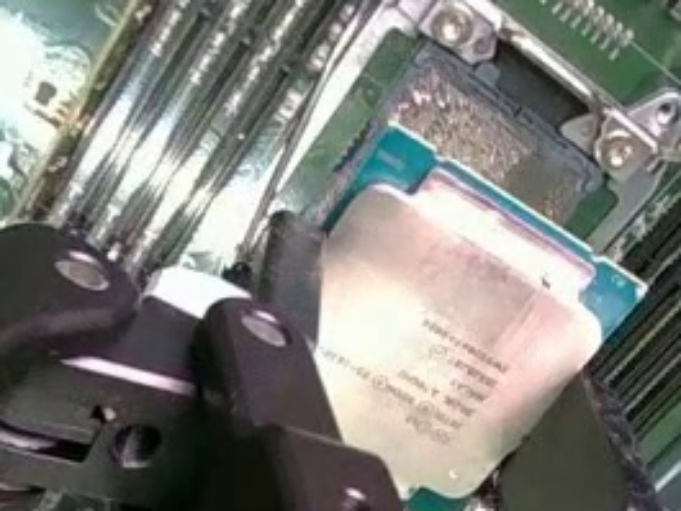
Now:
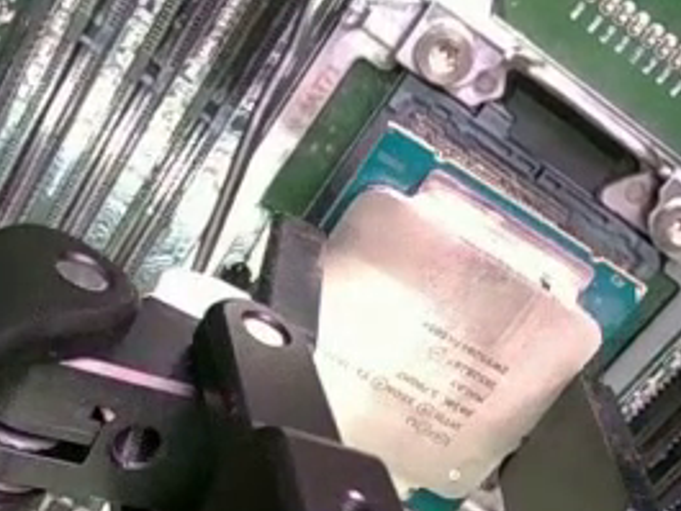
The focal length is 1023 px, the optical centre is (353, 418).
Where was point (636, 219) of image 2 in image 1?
[586, 147]
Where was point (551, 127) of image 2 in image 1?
[527, 78]
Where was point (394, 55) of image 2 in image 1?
[418, 26]
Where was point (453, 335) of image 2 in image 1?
moved
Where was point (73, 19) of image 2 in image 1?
out of view
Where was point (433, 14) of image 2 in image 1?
out of view
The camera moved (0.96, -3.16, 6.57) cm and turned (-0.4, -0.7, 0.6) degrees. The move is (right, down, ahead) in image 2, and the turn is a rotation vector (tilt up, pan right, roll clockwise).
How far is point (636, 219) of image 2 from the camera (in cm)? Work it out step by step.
Match in image 1: (586, 147)
Lens distortion: small
With the camera's turn undone = (586, 147) rotated by (0.4, 0.7, -0.6) degrees = (597, 136)
Parallax in y = 136 − 219 = -83 px
Pixels from centre = 136 − 418 = -282 px
Depth = (focal length × move down − pixels from centre × move ahead) ÷ parallax = (1023 × (-3.16) − (-282) × 6.57) ÷ (-83) = (-3232.68 − (-1852.74)) ÷ (-83) = -1379.94 ÷ (-83) = 16.6 cm
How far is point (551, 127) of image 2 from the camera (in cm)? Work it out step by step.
Match in image 1: (527, 78)
Lens distortion: small
With the camera's turn undone = (527, 78) rotated by (0.4, 0.7, -0.6) degrees = (537, 67)
Parallax in y = 67 − 127 = -60 px
Pixels from centre = 67 − 418 = -351 px
Depth = (focal length × move down − pixels from centre × move ahead) ÷ parallax = (1023 × (-3.16) − (-351) × 6.57) ÷ (-60) = (-3232.68 − (-2306.07)) ÷ (-60) = -926.61 ÷ (-60) = 15.4 cm
